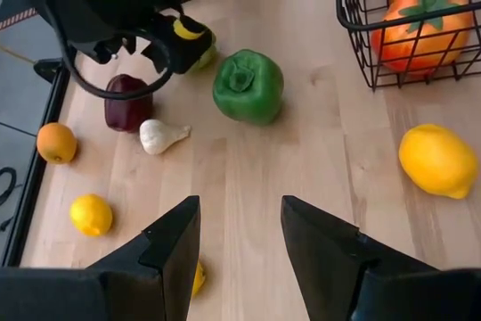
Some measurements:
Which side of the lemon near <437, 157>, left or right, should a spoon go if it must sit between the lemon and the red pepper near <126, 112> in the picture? left
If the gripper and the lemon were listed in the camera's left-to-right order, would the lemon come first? no
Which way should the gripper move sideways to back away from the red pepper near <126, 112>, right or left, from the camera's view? right
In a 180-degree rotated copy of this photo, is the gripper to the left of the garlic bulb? yes
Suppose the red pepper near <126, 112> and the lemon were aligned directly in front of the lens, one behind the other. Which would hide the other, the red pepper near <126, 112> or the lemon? the lemon
